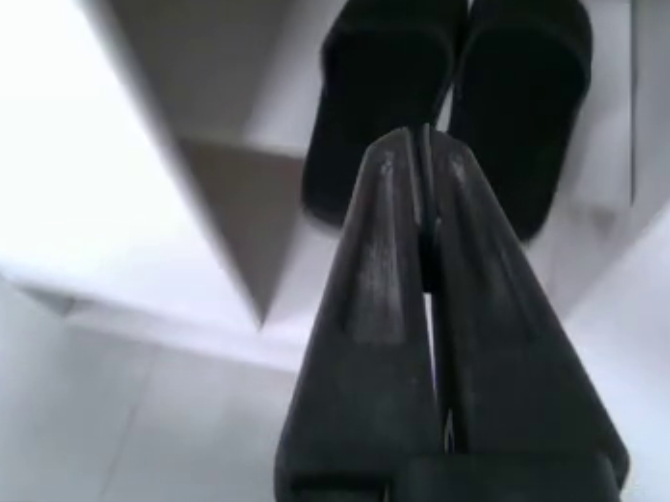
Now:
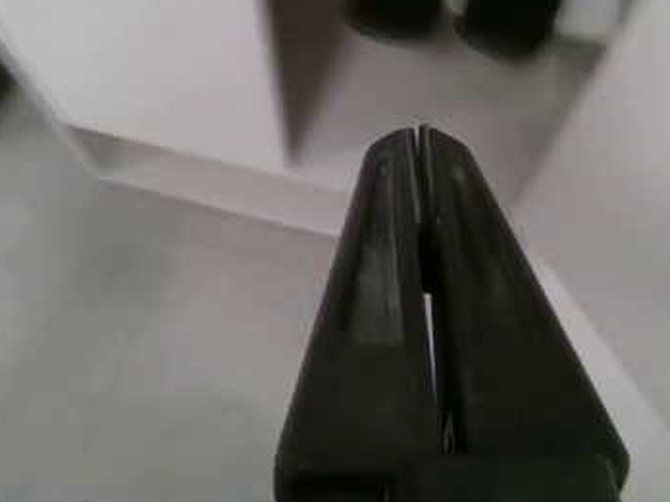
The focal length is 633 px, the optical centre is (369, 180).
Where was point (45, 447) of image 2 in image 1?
out of view
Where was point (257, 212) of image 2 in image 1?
[235, 357]
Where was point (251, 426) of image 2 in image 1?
out of view
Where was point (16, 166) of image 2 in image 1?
out of view
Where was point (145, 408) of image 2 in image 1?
out of view
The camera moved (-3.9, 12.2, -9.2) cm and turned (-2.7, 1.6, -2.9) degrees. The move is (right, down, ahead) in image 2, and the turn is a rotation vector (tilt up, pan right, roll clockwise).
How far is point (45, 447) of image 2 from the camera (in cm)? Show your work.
Match in image 1: out of view, so can't triangulate
Depth by eye: about 73.5 cm
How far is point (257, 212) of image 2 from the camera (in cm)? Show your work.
Match in image 1: (235, 357)
Lens distortion: small
Without the rotation = (235, 357) rotated by (2.7, -1.6, 2.9) degrees = (210, 319)
Shift in y = 319 - 212 = 107 px
Pixels from centre = 319 - 180 = 139 px
Depth = (focal length * move down - pixels from centre * move ahead) / shift = (633 * 12.2 - 139 * (-9.2)) / 107 = (7722.6 - (-1278.8)) / 107 = 9001.4 / 107 = 84.1 cm
